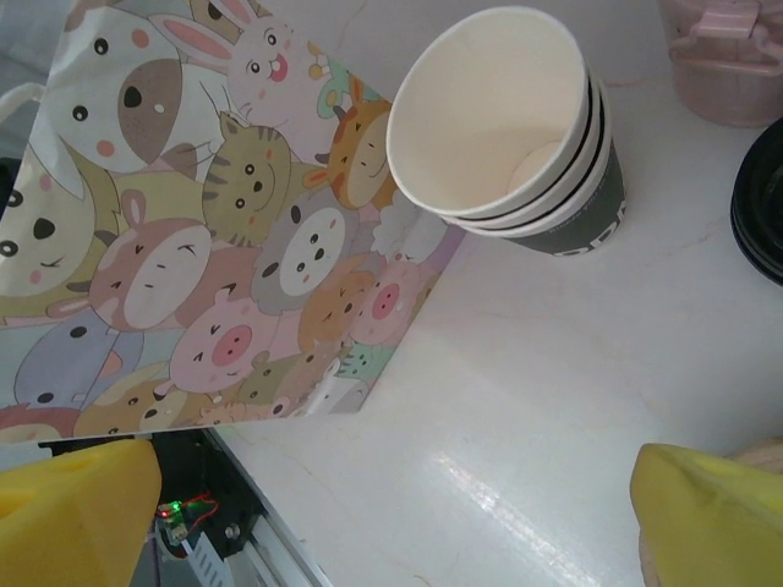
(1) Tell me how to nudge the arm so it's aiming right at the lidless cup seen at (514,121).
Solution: 6.2 cm right / 4.0 cm up
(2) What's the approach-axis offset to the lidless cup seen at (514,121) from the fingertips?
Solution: about 19.6 cm
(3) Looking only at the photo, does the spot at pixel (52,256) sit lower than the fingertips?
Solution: no
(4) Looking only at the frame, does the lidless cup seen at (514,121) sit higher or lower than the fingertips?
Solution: higher
